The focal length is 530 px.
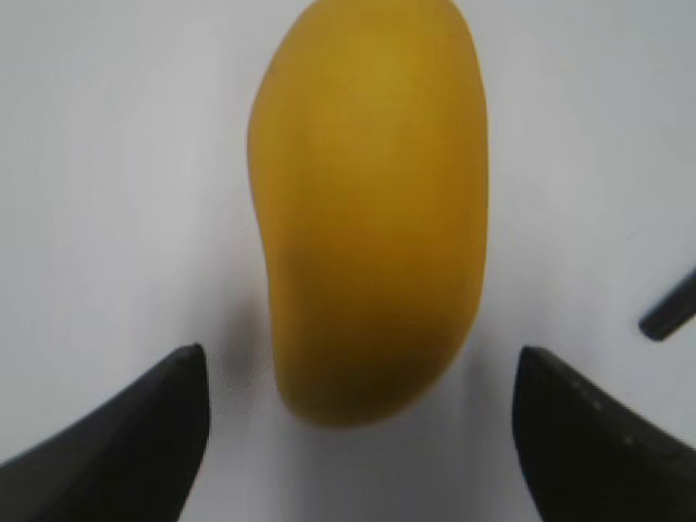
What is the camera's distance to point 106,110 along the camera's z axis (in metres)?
0.171

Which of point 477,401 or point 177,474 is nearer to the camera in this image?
point 177,474

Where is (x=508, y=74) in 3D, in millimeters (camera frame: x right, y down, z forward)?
(52, -54, 176)

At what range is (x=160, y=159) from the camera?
17.2cm

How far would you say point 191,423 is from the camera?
0.359 ft

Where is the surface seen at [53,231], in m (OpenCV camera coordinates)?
(-0.093, -0.003, 0.171)

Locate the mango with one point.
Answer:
(371, 208)

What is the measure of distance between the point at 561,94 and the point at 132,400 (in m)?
0.156

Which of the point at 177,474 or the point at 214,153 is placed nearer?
the point at 177,474

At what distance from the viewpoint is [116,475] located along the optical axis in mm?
79

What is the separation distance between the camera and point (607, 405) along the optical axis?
91 mm

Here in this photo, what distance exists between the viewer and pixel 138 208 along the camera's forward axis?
0.563 ft

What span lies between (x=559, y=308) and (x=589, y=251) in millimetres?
21

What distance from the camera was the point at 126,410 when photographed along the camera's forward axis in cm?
8.9

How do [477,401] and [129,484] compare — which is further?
[477,401]

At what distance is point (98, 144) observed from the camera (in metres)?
0.171

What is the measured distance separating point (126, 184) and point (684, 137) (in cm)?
18.3

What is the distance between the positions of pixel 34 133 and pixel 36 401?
85 mm
